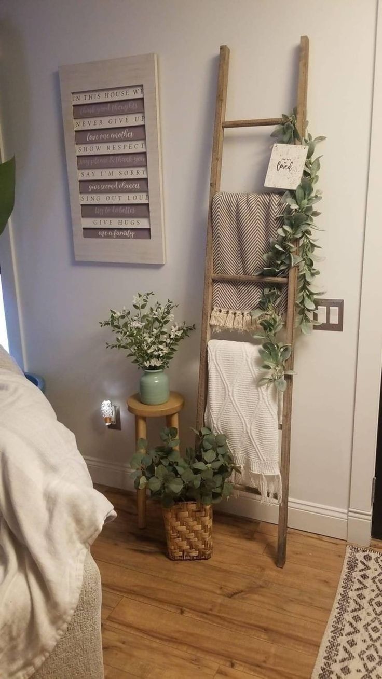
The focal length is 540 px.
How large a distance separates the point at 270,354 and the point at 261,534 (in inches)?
31.2

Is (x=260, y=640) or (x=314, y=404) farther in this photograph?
(x=314, y=404)

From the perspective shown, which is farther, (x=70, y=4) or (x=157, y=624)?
(x=70, y=4)

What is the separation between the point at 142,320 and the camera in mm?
2150

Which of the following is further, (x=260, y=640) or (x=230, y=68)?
(x=230, y=68)

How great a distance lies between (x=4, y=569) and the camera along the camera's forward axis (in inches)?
47.4

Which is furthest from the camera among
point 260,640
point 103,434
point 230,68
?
point 103,434

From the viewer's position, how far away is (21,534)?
121 cm

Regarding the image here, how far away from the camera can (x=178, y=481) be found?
74.4 inches

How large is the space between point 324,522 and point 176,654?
0.82 metres

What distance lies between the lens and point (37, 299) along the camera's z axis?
258 centimetres

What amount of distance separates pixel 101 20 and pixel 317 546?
7.34 feet

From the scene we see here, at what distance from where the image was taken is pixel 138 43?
2.10 meters

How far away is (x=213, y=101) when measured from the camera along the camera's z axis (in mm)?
2025

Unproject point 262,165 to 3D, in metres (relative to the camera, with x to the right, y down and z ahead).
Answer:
(0.26, -0.64, 2.00)

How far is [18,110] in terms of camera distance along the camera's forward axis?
2398 mm

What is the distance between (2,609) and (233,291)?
1.27 metres

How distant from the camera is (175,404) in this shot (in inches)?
83.7

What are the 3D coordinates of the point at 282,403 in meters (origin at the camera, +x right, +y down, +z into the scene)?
(0.34, 0.24, 2.01)

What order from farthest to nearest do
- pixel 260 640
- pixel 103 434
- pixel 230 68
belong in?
pixel 103 434, pixel 230 68, pixel 260 640

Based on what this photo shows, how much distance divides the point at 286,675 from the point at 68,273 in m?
1.78

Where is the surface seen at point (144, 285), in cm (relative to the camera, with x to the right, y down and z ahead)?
(-20, -23, 233)

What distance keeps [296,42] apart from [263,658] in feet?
6.51
